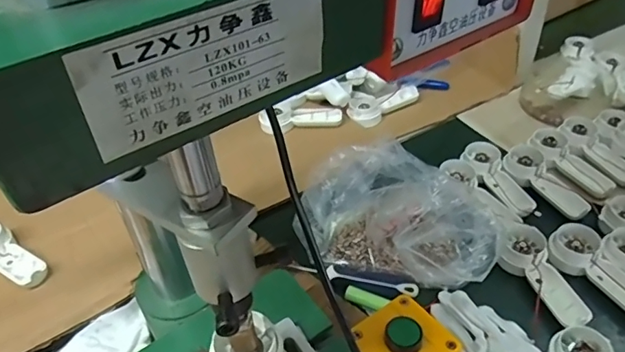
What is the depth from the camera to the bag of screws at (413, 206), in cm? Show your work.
Opposite edges: (304, 192), (501, 242)
Real span across the line of sight ≈ 21.2 cm
Apparent span = √((501 - 304)² + (242 - 192)²) = 203 px
Focal length ≈ 490 px
Depth = focal length × real span / apparent span = 490 × 21.2 / 203 = 51.2 cm
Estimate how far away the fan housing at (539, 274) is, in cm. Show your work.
Opposite edges: (505, 234), (592, 317)
Real span across the line of sight ≈ 11.5 cm
Apparent span = √((592 - 505)² + (317 - 234)²) = 120 px
Depth = focal length × real span / apparent span = 490 × 11.5 / 120 = 47.0 cm
